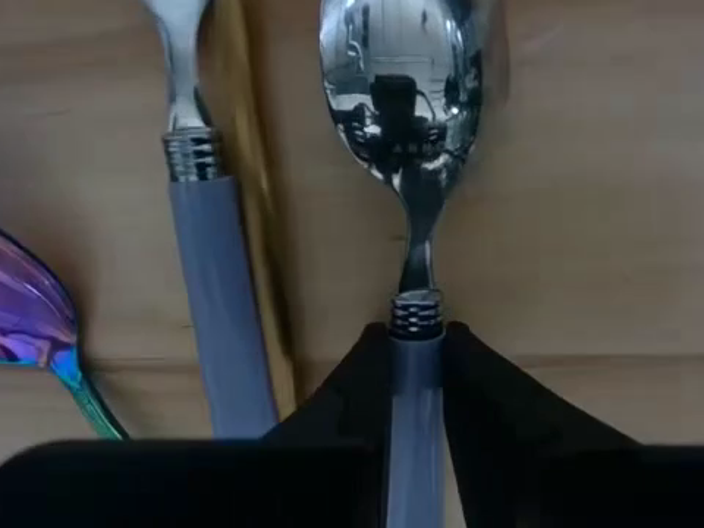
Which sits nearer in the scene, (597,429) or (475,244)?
(597,429)

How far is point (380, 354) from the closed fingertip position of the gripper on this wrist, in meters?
0.024

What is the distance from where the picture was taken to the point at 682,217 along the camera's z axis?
88 millimetres

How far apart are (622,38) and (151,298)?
10.8cm

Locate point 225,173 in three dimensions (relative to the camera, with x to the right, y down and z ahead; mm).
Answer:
(-24, -17, 90)

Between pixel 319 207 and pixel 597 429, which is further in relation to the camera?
pixel 319 207

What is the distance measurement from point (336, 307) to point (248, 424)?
3.3cm

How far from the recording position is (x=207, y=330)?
3.84 inches

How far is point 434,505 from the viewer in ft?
0.338

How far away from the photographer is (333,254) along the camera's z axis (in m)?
0.098

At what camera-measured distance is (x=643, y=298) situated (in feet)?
0.312

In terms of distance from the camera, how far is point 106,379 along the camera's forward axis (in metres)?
0.120

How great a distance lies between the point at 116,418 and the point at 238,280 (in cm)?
5.5

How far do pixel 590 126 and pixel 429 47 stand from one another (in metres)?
0.034

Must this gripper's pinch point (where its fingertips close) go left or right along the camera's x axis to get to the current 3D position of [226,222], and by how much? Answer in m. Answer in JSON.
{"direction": "left", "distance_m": 0.040}

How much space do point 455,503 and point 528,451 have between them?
6.6cm

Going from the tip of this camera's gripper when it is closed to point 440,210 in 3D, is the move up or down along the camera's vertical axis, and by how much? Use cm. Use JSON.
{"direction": "up", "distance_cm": 3.0}

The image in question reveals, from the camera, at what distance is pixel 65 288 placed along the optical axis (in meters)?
0.107

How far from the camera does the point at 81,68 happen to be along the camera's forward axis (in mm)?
93

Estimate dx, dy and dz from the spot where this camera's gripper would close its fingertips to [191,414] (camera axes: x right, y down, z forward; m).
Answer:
(-0.057, 0.018, 0.012)

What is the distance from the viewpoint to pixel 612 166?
8.7cm

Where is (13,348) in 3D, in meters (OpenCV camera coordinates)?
(-0.071, 0.018, 0.104)

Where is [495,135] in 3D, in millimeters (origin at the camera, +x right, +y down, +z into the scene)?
(27, -24, 87)

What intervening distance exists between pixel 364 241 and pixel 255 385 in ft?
0.127
